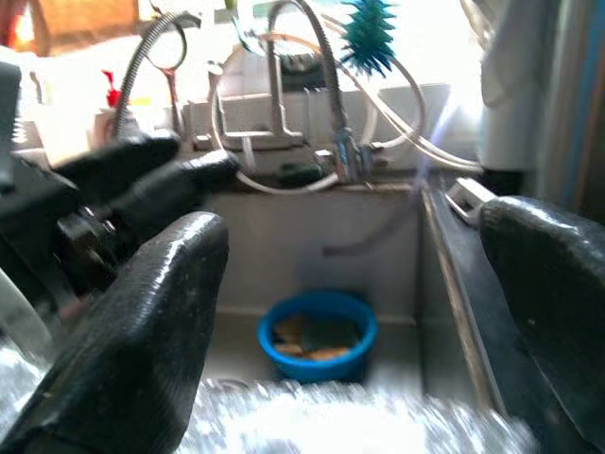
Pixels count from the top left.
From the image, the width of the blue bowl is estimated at 159mm.
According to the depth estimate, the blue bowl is 584mm from the camera.
